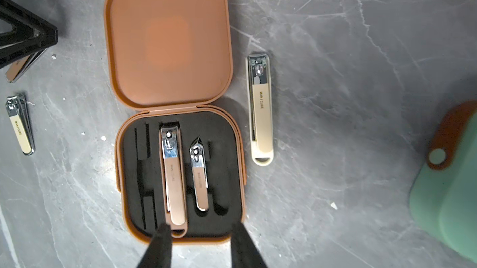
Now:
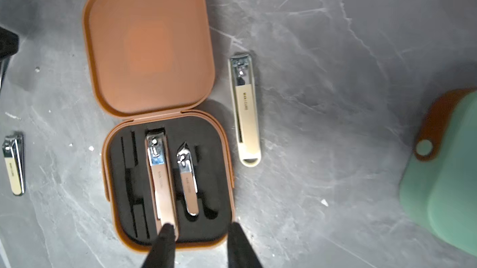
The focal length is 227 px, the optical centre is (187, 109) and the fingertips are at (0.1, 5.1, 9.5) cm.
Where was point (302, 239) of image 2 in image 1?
[310, 241]
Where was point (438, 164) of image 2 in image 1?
[451, 174]
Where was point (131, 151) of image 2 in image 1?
[145, 143]
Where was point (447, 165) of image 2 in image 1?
[460, 176]
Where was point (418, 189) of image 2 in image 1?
[430, 198]
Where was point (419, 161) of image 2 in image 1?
[431, 170]
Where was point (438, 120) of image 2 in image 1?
[452, 130]
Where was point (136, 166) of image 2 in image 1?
[148, 158]
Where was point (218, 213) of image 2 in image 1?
[228, 210]
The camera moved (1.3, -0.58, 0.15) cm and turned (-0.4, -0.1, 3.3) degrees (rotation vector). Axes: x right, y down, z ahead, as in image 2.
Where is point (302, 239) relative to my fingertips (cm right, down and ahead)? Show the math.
In image 1: (310, 241)
Lens distortion: small
With the camera's turn undone = (310, 241) rotated by (0.4, 0.1, -3.3) degrees = (317, 232)
Parallax in x = 317 - 302 = 15 px
Pixels from centre = 317 - 187 = 130 px
Depth = (focal length · move right - pixels from centre · move ahead) / parallax = (227 · 1.3 - 130 · 0.15) / 15 = (295.1 - 19.5) / 15 = 275.6 / 15 = 18.4 cm
Right of the camera ≈ 9.3 cm
Down from the camera ≈ 9.9 cm
From the fingertips = (right, down, depth) - fingertips = (9.3, 9.9, 18.4) - (0.1, 5.1, 9.5) = (9.2, 4.8, 8.9) cm
If I closed now, would that point be between the fingertips? no
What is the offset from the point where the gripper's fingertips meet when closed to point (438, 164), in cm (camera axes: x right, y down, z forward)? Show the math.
In image 1: (451, 174)
Lens distortion: small
With the camera's turn undone = (451, 174) rotated by (0.4, 0.1, -3.3) degrees = (455, 157)
Parallax in x = 455 - 438 = 17 px
Pixels from centre = 455 - 187 = 268 px
Depth = (focal length · move right - pixels from centre · move ahead) / parallax = (227 · 1.3 - 268 · 0.15) / 17 = (295.1 - 40.2) / 17 = 254.9 / 17 = 15.0 cm
Right of the camera ≈ 16.7 cm
Down from the camera ≈ 3.4 cm
From the fingertips = (right, down, depth) - fingertips = (16.7, 3.4, 15.0) - (0.1, 5.1, 9.5) = (16.6, -1.7, 5.5) cm
If I closed now, would that point be between the fingertips? no
